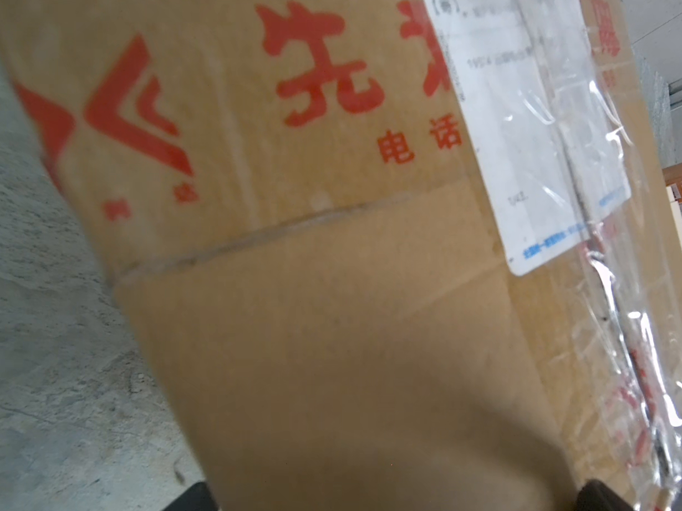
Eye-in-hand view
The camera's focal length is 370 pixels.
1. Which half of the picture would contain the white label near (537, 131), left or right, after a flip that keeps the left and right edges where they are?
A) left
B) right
B) right
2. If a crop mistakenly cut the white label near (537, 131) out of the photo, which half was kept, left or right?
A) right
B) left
B) left
